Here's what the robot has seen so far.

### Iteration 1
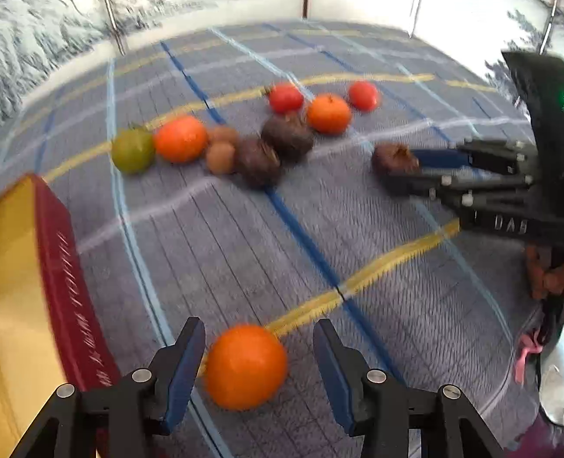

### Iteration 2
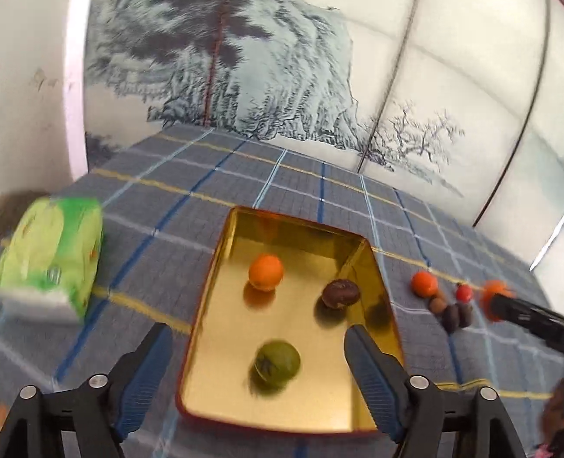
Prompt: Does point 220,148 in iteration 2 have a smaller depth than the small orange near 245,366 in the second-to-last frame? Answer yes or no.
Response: no

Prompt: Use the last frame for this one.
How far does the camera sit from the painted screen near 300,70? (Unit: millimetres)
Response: ~650 millimetres

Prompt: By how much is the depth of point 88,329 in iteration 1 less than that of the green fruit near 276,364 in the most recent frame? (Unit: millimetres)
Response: 75 millimetres

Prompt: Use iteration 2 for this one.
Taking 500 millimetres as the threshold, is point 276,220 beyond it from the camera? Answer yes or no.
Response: no

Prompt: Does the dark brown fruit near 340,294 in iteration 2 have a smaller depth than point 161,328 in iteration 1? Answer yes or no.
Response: no

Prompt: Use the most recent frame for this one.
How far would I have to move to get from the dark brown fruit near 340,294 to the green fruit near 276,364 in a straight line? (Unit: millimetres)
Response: ~113 millimetres

